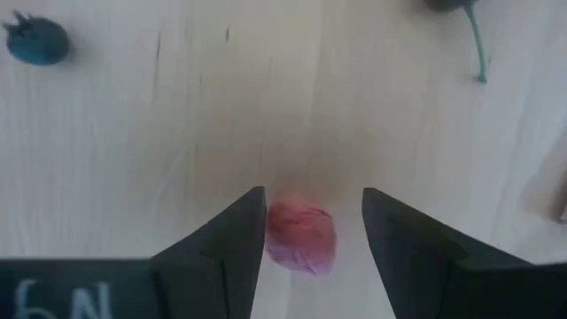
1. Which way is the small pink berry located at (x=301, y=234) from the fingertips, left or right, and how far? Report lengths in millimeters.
4 mm left
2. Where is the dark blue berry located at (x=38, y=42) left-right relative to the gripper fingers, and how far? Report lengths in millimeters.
85 mm left
